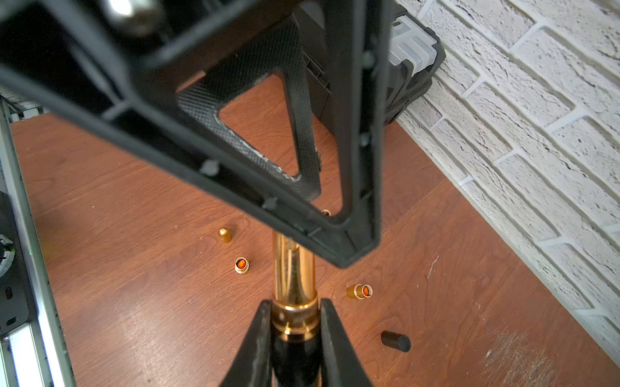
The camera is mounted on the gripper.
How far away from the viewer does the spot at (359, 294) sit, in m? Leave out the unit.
0.329
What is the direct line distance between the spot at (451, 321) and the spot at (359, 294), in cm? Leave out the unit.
18.7
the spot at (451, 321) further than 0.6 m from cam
No
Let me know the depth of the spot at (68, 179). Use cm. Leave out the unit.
36.2
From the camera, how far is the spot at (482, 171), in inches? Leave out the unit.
18.5
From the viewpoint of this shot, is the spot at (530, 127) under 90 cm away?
Yes
